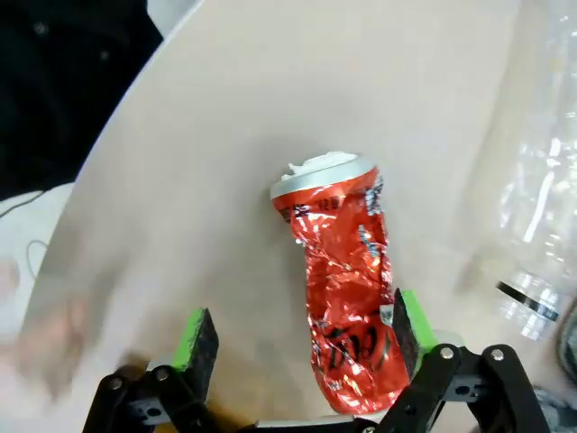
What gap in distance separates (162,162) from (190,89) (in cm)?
4.5

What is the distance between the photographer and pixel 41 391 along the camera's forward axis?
0.202 m

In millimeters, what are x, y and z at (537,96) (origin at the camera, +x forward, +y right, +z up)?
(162, 167, 84)

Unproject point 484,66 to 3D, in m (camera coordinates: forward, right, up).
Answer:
(0.162, 0.122, 0.097)

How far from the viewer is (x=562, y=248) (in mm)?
173

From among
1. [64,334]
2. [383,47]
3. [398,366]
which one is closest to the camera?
[398,366]

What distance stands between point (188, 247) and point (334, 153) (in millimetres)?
96

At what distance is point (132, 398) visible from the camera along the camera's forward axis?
0.087m

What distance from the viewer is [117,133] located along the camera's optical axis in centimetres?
17.4

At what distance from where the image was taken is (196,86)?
0.169 m

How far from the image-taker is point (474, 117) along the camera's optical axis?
166mm

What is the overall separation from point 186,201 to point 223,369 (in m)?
0.106

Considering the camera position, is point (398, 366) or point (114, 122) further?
point (114, 122)

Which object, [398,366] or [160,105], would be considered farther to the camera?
[160,105]

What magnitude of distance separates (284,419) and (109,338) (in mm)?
130

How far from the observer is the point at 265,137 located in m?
0.172

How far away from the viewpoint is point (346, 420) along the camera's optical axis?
0.072 metres

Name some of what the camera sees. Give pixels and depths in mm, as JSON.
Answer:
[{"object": "red can", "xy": [349, 302], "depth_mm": 140}]
